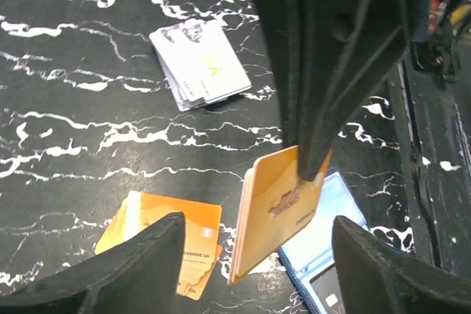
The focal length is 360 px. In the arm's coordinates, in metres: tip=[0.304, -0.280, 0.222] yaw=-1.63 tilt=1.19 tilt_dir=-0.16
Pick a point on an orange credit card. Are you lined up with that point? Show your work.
Orange credit card: pixel (279, 197)
Spot straight below the gripper: (255, 223)
Error right in the picture: about 0.011 m
Error up in the picture: about 0.013 m
Picture right, in the arm's axes = (cos(yaw), sin(yaw)) = (cos(-1.63), sin(-1.63)) = (-0.059, -0.998)
Picture up, in the arm's axes = (-sin(yaw), cos(yaw)) = (0.998, -0.059)
Move = error right * picture right + error up * picture up = 0.011 * (-0.059, -0.998) + 0.013 * (0.998, -0.059) = (0.012, -0.012) m
Goal = tip + move = (0.304, -0.280) + (0.012, -0.012) = (0.316, -0.292) m
Length of the move = sqrt(0.012^2 + (-0.012)^2) = 0.017 m
Lined up (within 0.02 m)? 0.017 < 0.02, so yes
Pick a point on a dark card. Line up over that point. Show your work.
Dark card: pixel (325, 282)
Spot straight below the gripper: (255, 223)
Error right in the picture: about 0.118 m
Error up in the picture: about -0.019 m
Picture right, in the arm's axes = (cos(yaw), sin(yaw)) = (cos(-1.63), sin(-1.63)) = (-0.059, -0.998)
Picture up, in the arm's axes = (-sin(yaw), cos(yaw)) = (0.998, -0.059)
Move = error right * picture right + error up * picture up = 0.118 * (-0.059, -0.998) + (-0.019) * (0.998, -0.059) = (-0.026, -0.117) m
Goal = tip + move = (0.304, -0.280) + (-0.026, -0.117) = (0.278, -0.397) m
Length of the move = sqrt((-0.026)^2 + (-0.117)^2) = 0.120 m
Already lined up (within 0.02 m)? 0.120 >= 0.02, so no
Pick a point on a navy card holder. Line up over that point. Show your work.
Navy card holder: pixel (305, 251)
Spot straight below the gripper: (255, 223)
Error right in the picture: about 0.099 m
Error up in the picture: about 0.011 m (measured in the arm's xy plane; from this camera angle, the point appears below the landing spot)
Picture right, in the arm's axes = (cos(yaw), sin(yaw)) = (cos(-1.63), sin(-1.63)) = (-0.059, -0.998)
Picture up, in the arm's axes = (-sin(yaw), cos(yaw)) = (0.998, -0.059)
Move = error right * picture right + error up * picture up = 0.099 * (-0.059, -0.998) + 0.011 * (0.998, -0.059) = (0.005, -0.099) m
Goal = tip + move = (0.304, -0.280) + (0.005, -0.099) = (0.309, -0.379) m
Length of the move = sqrt(0.005^2 + (-0.099)^2) = 0.099 m
Already lined up (within 0.02 m)? 0.099 >= 0.02, so no
